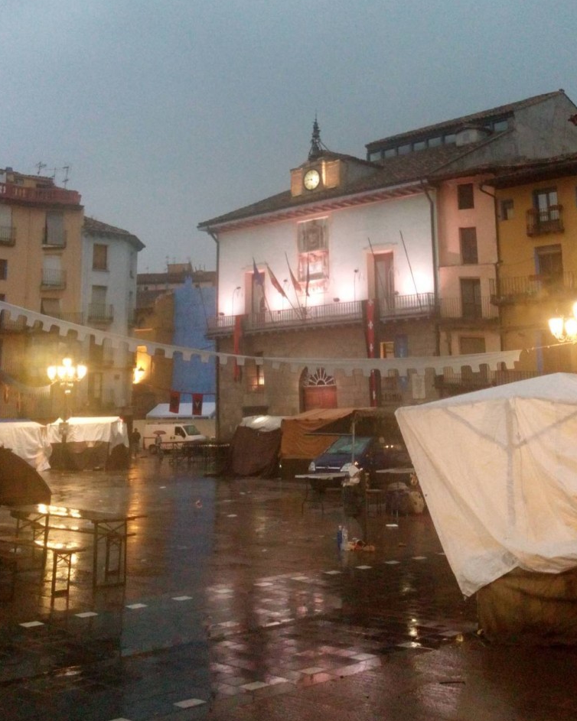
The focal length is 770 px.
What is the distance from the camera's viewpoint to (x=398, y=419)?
822 centimetres

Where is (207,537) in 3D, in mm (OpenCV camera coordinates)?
(-1438, 3149, 13781)

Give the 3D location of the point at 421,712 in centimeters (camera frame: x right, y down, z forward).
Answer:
(87, 231, 507)

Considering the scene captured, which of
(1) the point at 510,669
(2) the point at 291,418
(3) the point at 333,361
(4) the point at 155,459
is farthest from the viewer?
(4) the point at 155,459

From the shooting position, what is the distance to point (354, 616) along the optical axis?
7.91 m

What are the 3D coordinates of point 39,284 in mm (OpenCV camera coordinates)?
(-15209, -4630, 47123)

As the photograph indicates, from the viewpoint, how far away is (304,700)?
17.5 ft

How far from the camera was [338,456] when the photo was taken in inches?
858

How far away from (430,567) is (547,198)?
2476cm

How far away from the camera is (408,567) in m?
10.7

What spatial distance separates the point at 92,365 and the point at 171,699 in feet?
147

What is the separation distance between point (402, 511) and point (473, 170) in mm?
20227

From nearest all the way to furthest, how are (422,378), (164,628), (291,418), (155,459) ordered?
1. (164,628)
2. (291,418)
3. (422,378)
4. (155,459)

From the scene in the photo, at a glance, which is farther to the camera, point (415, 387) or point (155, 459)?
point (155, 459)

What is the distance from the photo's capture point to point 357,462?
20691mm

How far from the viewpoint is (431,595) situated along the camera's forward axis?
8832 mm

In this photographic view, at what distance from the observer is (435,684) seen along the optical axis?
18.5 ft

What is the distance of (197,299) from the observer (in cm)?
5505

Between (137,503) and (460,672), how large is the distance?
14391mm

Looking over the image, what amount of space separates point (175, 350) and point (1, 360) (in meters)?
34.4

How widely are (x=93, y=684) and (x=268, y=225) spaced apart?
3546 cm

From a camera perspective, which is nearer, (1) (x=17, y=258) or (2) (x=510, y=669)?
(2) (x=510, y=669)

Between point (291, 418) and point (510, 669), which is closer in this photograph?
point (510, 669)
